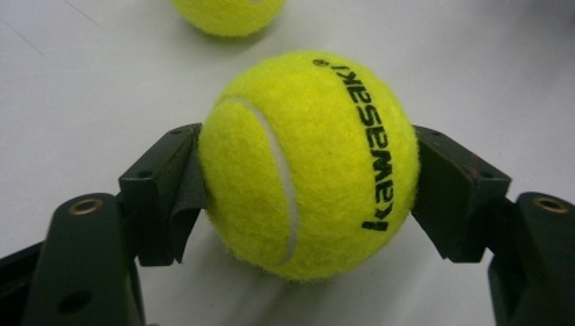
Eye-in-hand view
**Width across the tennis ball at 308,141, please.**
5.2 centimetres.

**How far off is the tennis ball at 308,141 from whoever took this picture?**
5.8 centimetres.

